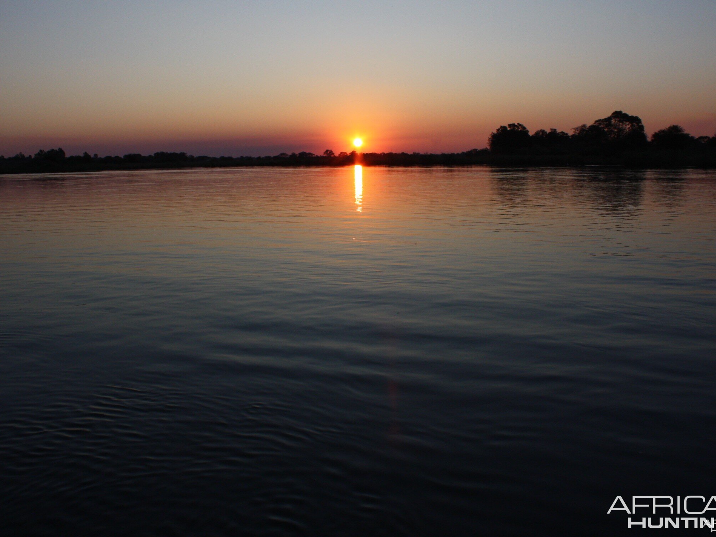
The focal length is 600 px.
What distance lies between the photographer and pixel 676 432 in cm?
627

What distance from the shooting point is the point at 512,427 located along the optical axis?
640cm

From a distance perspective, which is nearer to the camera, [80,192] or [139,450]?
[139,450]

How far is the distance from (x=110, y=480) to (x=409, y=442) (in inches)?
111

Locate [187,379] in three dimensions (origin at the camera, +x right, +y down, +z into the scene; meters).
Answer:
(-2.22, 1.45, 7.85)

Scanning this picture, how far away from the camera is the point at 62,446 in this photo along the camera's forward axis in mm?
6050

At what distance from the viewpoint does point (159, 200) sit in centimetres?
4356

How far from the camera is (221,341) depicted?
31.2ft

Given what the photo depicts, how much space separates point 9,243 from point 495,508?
70.5 ft

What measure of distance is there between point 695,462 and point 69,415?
6547mm

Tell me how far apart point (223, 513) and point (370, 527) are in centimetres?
121

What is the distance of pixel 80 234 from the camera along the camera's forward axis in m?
23.6

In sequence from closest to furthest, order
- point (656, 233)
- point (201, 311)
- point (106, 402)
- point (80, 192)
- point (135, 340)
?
point (106, 402)
point (135, 340)
point (201, 311)
point (656, 233)
point (80, 192)

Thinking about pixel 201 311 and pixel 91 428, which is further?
pixel 201 311

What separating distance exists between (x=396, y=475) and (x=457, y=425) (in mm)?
1205

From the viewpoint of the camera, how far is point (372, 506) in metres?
5.03

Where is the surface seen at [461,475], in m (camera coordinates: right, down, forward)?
(0.95, 1.90, 5.49)

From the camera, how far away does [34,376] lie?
8.01m

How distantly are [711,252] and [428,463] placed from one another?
15.7 metres

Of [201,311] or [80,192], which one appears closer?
[201,311]

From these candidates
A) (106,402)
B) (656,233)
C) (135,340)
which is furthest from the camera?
(656,233)

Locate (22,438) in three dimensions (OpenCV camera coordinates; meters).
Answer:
(-3.45, 1.75, 6.21)

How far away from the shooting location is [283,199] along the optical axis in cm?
4323
